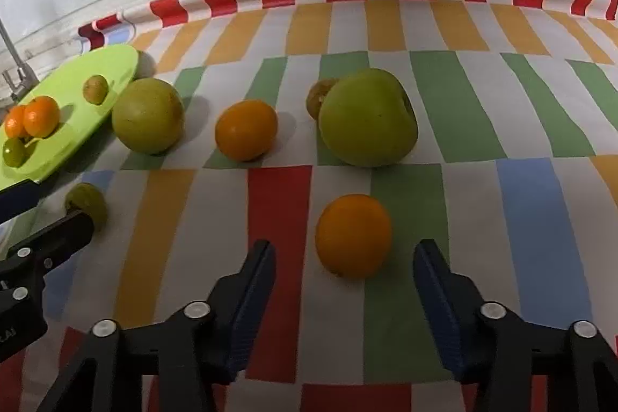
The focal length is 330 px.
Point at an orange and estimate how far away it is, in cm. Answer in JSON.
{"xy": [352, 236], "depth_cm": 12.3}
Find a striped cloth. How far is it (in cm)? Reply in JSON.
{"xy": [526, 195], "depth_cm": 15.5}
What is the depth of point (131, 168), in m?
0.188
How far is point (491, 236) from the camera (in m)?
0.143
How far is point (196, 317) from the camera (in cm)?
7.0
